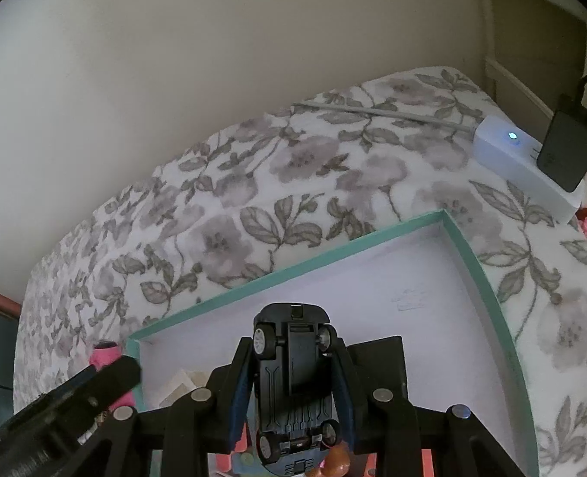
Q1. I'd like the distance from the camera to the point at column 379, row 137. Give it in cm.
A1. 24.9 cm

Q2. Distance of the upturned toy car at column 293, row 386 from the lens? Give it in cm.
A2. 8.8 cm

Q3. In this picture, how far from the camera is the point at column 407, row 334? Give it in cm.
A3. 15.5 cm

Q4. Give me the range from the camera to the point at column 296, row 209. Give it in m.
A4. 0.229 m

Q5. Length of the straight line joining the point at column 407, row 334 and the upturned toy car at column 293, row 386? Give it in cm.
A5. 10.0 cm

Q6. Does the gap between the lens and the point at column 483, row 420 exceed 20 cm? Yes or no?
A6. no

